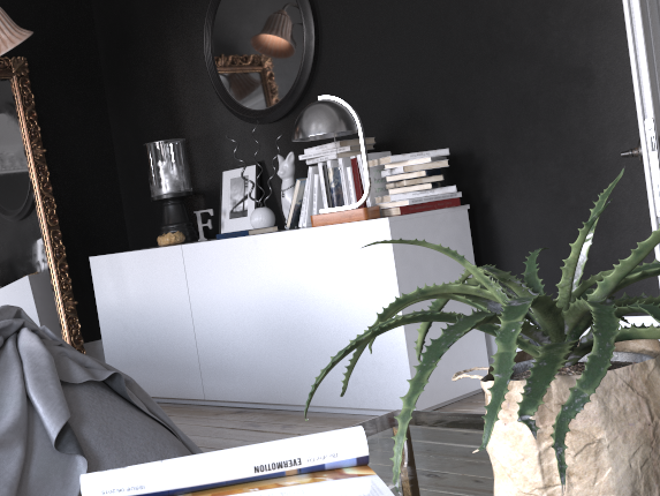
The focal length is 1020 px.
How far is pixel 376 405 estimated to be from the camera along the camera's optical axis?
14.9 ft

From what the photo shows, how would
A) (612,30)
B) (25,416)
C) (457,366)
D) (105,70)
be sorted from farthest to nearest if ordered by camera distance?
1. (105,70)
2. (457,366)
3. (612,30)
4. (25,416)

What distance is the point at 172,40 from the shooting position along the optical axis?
6.28 m

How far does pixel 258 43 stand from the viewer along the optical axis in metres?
5.69

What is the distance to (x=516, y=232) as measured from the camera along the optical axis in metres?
4.71

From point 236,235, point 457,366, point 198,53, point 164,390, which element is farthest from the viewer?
point 198,53

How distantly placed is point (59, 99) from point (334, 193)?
99.6 inches

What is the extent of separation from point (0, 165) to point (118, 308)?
46.9 inches

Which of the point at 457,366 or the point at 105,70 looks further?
the point at 105,70

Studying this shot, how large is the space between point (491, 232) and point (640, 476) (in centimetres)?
383

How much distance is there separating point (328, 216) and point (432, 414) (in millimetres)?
2854

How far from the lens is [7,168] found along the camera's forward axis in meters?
6.20

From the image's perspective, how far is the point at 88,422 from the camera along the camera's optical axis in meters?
3.34

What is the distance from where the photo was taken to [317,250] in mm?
4688

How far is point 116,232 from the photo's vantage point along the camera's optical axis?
22.4ft

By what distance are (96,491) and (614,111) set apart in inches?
142

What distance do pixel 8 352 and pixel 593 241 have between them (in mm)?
2477

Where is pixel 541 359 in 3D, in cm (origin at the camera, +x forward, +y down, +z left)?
(103, 11, -21)

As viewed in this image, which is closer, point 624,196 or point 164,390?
point 624,196

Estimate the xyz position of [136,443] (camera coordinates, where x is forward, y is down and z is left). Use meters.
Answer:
(3.40, 0.66, 0.65)

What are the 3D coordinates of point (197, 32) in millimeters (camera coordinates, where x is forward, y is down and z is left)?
(6097, -1284, 793)

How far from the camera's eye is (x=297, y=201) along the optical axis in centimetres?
516
